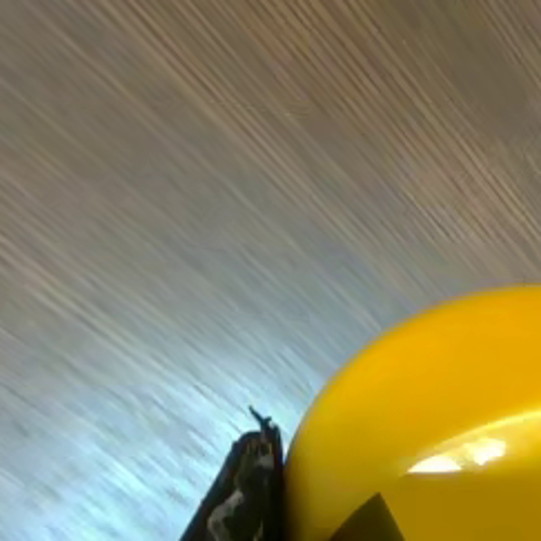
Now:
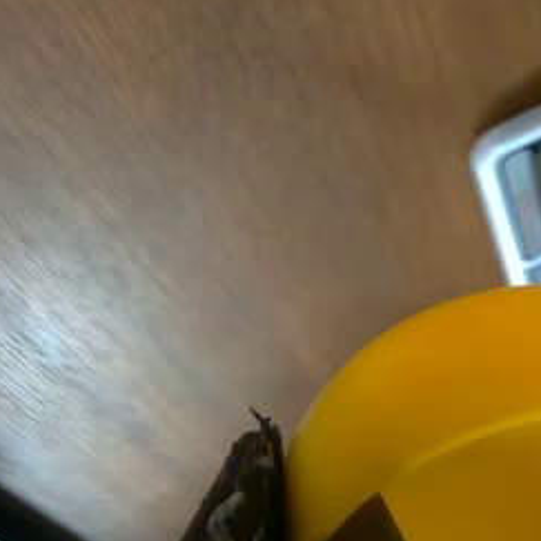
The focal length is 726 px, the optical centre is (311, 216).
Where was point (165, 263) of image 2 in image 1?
out of view
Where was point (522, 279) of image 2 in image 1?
out of view
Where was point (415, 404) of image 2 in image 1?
moved
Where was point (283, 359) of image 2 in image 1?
out of view
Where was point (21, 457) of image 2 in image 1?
out of view
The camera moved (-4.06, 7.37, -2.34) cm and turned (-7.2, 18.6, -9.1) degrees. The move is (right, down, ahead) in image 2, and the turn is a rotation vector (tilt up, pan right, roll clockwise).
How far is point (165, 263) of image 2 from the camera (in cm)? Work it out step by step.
In image 1: out of view, so can't triangulate
Estimated depth ≈ 28.5 cm
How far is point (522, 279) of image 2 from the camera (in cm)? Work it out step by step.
In image 1: out of view, so can't triangulate
Estimated depth ≈ 34.9 cm
